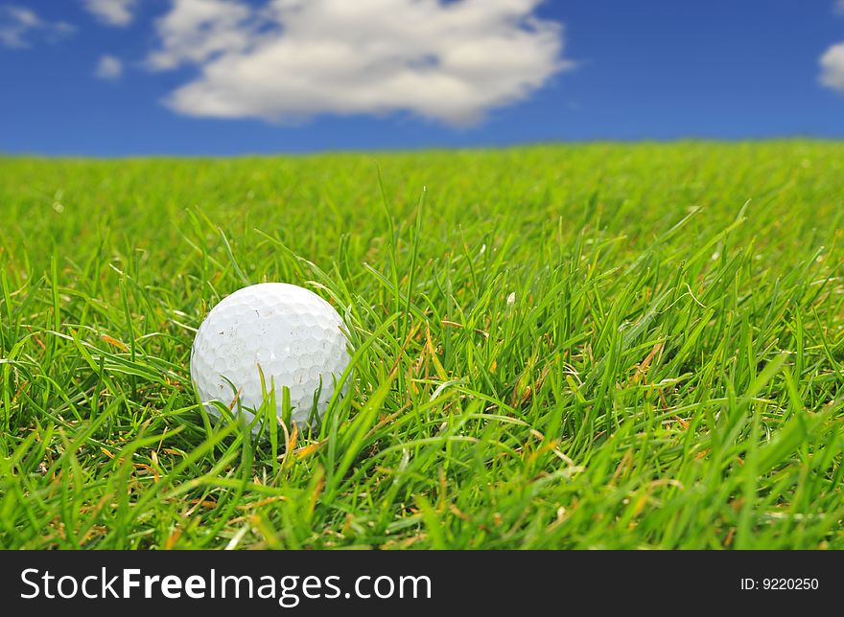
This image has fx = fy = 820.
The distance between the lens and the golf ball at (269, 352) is 22 cm.
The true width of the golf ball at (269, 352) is 4 cm.
